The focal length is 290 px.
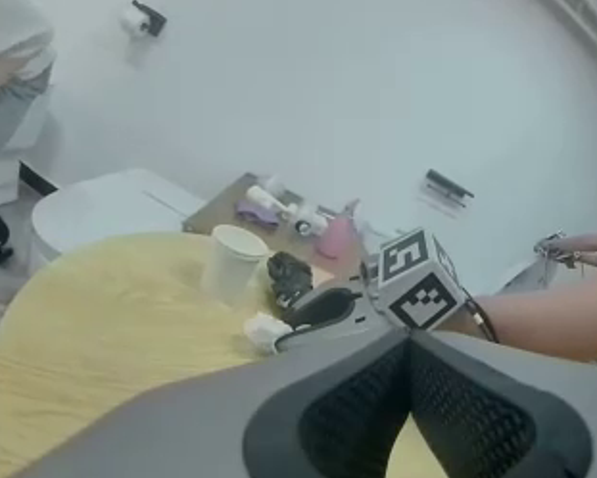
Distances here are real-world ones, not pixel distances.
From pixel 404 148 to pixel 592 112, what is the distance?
4.918 feet

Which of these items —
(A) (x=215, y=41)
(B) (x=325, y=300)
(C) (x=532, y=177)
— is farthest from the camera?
(C) (x=532, y=177)

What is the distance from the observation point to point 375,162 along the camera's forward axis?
134.5 centimetres

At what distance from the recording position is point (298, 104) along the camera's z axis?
1.260 m

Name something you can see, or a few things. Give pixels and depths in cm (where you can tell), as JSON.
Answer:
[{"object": "black bag", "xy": [288, 275], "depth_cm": 45.8}, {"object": "cup", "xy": [237, 263]}]

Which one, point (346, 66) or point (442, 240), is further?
point (442, 240)

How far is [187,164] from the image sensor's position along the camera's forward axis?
1.370 metres

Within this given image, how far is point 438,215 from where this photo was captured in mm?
1443

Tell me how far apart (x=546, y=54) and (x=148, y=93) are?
2195 mm

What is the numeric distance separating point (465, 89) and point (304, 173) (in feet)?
3.132

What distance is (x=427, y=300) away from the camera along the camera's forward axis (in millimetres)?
247

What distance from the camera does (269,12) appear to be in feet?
3.640

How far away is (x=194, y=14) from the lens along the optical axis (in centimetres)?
112.3

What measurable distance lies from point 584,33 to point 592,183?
3.711ft

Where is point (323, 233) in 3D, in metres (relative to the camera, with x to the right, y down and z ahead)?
(0.085, -0.019, 1.025)

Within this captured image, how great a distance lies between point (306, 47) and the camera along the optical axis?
1162 millimetres

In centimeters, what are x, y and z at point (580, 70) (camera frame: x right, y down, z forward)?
(176.5, -107.8, 105.1)

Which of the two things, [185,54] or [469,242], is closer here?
[185,54]
